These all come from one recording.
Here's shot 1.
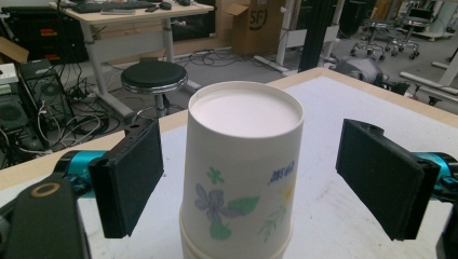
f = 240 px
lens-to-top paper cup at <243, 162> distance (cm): 9
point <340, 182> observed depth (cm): 33
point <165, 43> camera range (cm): 184
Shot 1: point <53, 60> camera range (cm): 221
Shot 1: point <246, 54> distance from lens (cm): 261
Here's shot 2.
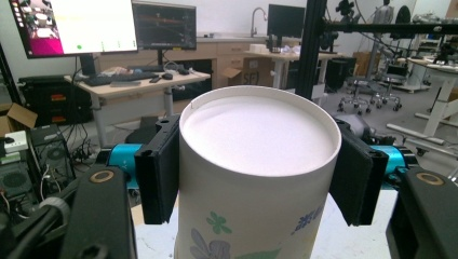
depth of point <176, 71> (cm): 176
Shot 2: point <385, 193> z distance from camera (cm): 52
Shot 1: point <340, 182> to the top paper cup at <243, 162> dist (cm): 28
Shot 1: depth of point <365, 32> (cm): 386
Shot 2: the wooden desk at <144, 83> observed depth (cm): 142
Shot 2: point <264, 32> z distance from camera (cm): 364
